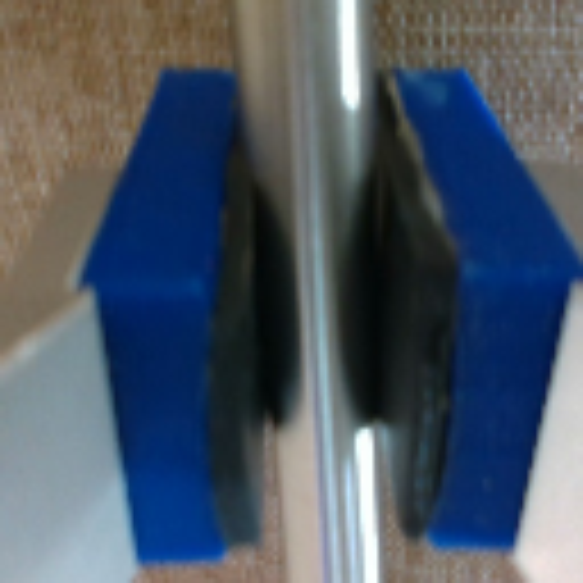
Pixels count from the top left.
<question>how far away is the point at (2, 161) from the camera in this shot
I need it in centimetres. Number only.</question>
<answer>29.8</answer>
